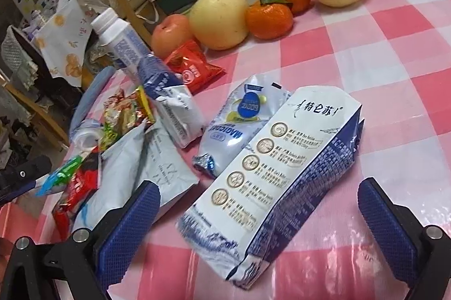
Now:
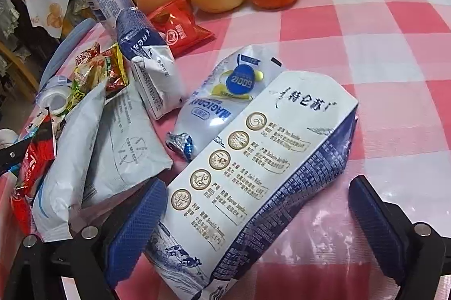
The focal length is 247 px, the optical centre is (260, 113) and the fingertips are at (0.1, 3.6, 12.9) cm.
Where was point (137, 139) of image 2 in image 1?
[168, 164]
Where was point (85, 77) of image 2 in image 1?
[116, 119]
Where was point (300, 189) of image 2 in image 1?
[315, 176]
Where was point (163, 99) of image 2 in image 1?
[187, 130]
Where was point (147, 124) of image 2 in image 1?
[175, 152]
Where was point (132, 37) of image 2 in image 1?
[154, 81]
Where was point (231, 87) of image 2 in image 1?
[242, 113]
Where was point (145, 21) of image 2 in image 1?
[162, 66]
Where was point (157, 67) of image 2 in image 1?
[178, 103]
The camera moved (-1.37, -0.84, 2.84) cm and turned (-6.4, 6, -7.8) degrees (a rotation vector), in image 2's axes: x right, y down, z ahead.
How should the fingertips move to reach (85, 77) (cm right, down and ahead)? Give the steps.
Same point in image 1: (116, 119)
Lens distortion: too large to triangulate
Estimated depth ≈ 19.8 cm
Right of the camera ≈ -17.5 cm
Down from the camera ≈ -3.6 cm
From the fingertips = (right, down, depth) − fingertips = (-17.5, -3.6, 19.8) − (0.1, 3.6, 12.9) = (-17.6, -7.2, 6.9) cm
If I closed now, would that point be between the fingertips? no
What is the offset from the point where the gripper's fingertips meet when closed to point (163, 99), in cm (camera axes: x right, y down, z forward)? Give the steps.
Same point in image 1: (187, 130)
Lens distortion: small
Without the rotation = (187, 130) rotated by (6.4, -6, 7.8) degrees = (158, 90)
Shift in y = 90 − 99 = -9 px, too small to triangulate
Estimated depth ≈ 16.5 cm
Right of the camera ≈ -6.9 cm
Down from the camera ≈ -1.0 cm
From the fingertips = (right, down, depth) − fingertips = (-6.9, -1.0, 16.5) − (0.1, 3.6, 12.9) = (-7.0, -4.6, 3.6) cm
If I closed now, would that point be between the fingertips? no
